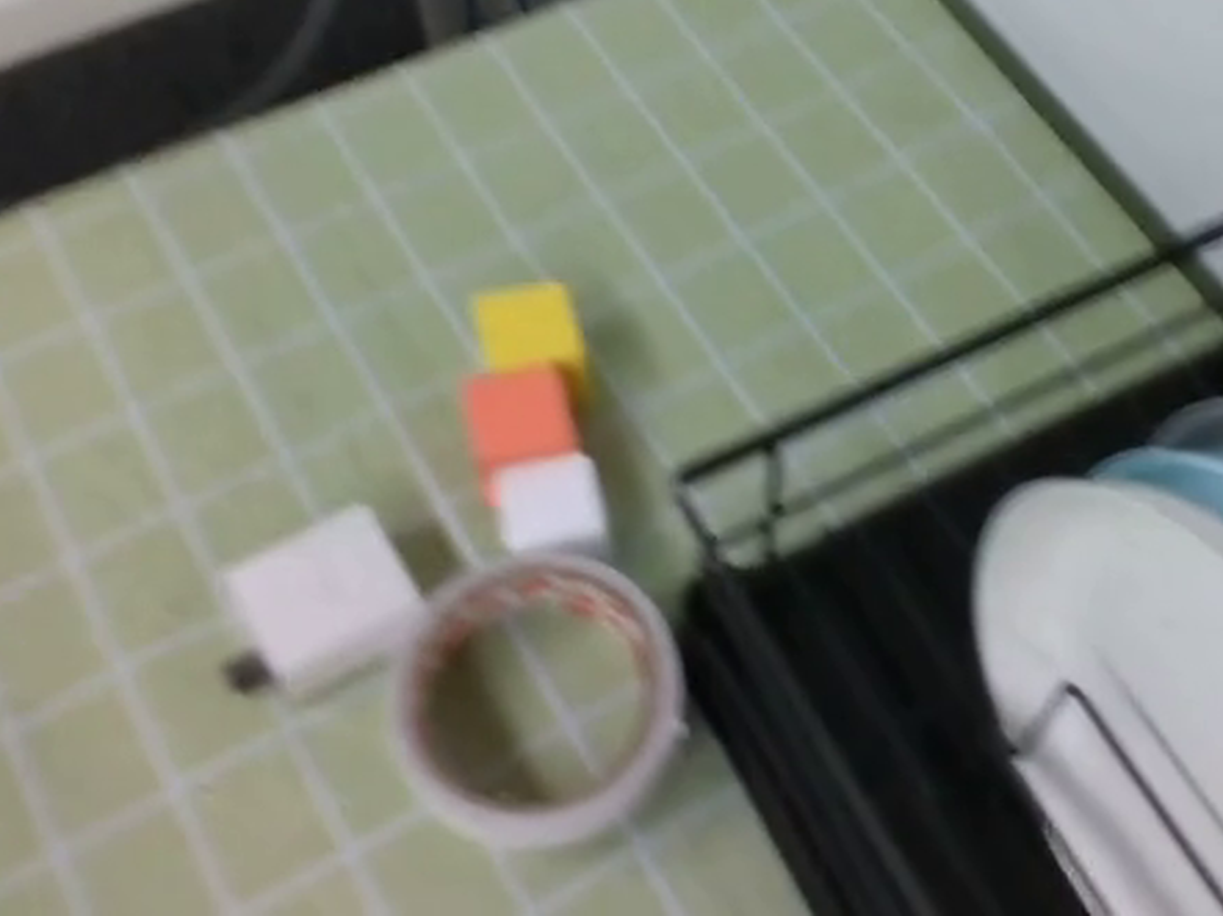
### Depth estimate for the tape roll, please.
22.1 inches.

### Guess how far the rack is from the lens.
23.9 inches.

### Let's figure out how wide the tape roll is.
3.6 inches.

